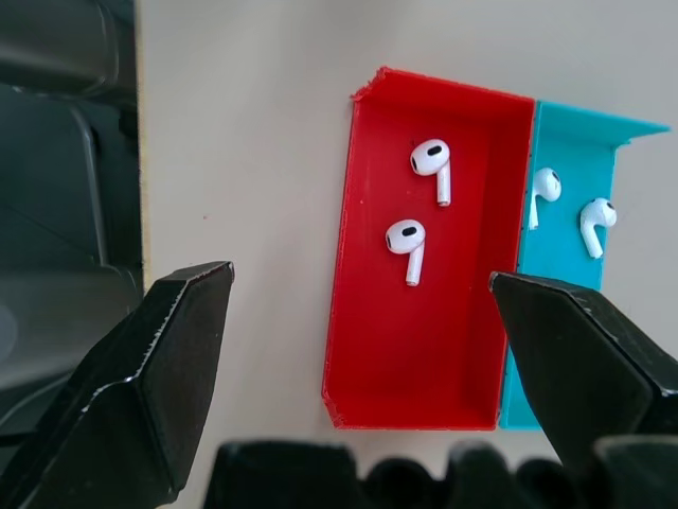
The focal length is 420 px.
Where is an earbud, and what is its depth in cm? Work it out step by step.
Position in the image: (406, 235)
Opposite edges: (389, 250), (423, 253)
Apparent size = sqrt((423 - 389)^2 + (253 - 250)^2) = 34 px
Actual size ≈ 1.7 cm
Depth = focal length * actual size / apparent size = 420 * 1.7 / 34 = 21.0 cm
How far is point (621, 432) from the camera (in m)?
0.063
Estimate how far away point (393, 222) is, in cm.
20.3
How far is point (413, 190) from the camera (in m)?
0.204
